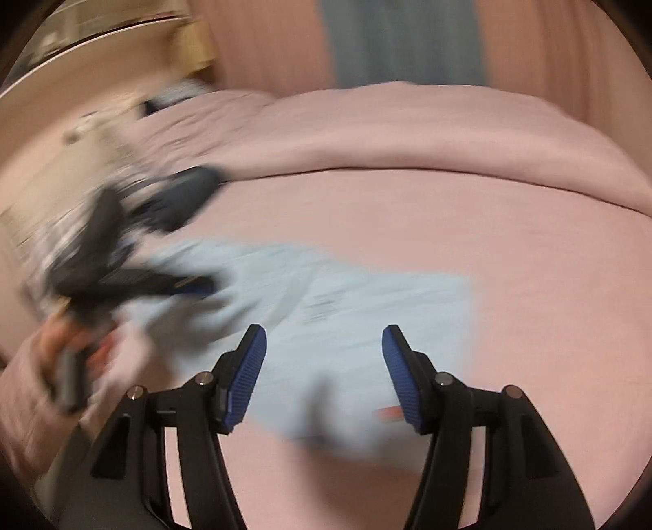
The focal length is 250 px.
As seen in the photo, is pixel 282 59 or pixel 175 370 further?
pixel 282 59

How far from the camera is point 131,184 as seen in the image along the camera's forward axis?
64.9 cm

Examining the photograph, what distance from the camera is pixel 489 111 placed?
19.14 inches

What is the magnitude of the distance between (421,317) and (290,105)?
1.09 m

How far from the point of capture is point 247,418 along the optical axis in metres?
0.20

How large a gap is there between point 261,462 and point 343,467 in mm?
70

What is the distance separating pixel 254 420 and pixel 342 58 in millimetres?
1359

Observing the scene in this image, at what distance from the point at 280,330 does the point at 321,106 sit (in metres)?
0.91

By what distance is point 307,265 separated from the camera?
32.9cm

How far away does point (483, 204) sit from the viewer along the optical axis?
13.49 inches

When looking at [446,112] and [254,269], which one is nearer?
[254,269]

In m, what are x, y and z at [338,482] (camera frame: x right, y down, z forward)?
(0.008, 0.165, 0.141)

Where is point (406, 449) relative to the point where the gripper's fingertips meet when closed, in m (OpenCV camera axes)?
(0.060, 0.104, 0.021)

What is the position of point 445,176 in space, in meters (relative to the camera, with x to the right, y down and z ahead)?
(0.225, -0.172, 0.421)

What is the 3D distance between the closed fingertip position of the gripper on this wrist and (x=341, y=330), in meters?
0.12

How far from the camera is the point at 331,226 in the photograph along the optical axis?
15.31 inches

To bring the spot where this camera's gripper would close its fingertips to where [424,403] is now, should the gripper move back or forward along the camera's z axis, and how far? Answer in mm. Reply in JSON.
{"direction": "back", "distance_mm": 62}

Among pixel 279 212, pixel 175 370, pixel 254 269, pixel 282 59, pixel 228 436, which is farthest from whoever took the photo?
pixel 282 59

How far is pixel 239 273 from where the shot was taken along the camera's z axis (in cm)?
34.8

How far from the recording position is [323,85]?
42.12 inches

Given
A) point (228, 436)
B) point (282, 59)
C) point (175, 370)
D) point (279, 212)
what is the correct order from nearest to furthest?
point (228, 436), point (175, 370), point (279, 212), point (282, 59)

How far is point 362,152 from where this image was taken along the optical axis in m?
0.47

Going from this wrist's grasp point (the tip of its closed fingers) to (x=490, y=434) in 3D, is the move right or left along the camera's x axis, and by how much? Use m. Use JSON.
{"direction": "right", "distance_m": 0.053}

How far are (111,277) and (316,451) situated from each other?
22.9cm

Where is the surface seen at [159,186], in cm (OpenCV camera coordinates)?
(-59.2, -28.5, 71.3)

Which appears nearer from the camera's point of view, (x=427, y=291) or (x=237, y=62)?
(x=427, y=291)

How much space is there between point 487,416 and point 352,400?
0.15 metres
